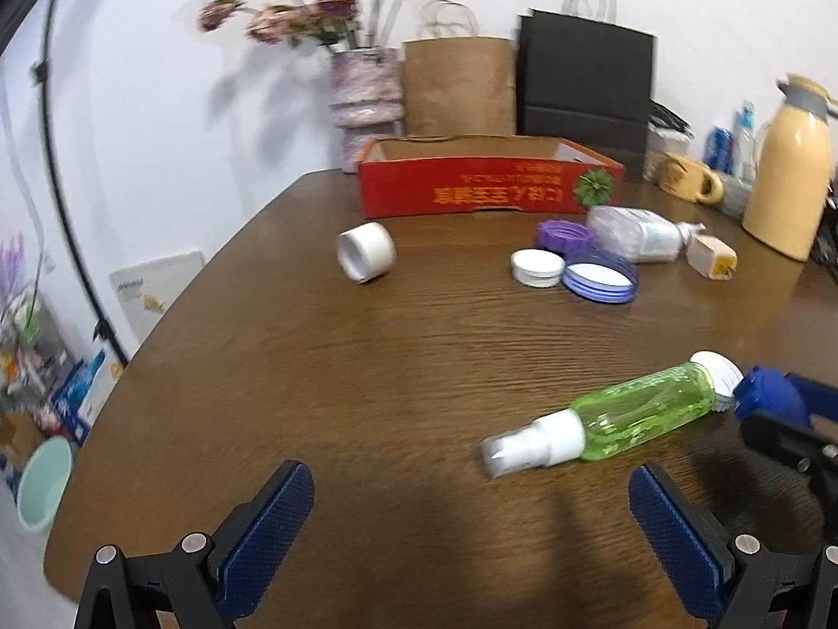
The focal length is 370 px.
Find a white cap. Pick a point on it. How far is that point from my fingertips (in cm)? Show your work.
Where the fingertips would meet: at (470, 451), depth ≈ 13.1 cm
White cap: at (555, 438), depth ≈ 15.2 cm
Forward = object depth - fingertip depth = 15.2 - 13.1 = 2.1 cm
Right of the fingertips ≈ 3.6 cm
Down from the fingertips ≈ 0.1 cm
Straight-line distance = sqrt(forward^2 + right^2 + down^2) = sqrt(2.1^2 + 3.6^2 + 0.1^2) = 4.2 cm
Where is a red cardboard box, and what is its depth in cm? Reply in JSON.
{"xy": [464, 173], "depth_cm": 37.8}
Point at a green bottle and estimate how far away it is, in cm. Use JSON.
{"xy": [612, 419], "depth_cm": 15.5}
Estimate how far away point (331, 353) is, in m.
0.226
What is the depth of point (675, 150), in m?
0.592
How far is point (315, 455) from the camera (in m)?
0.168
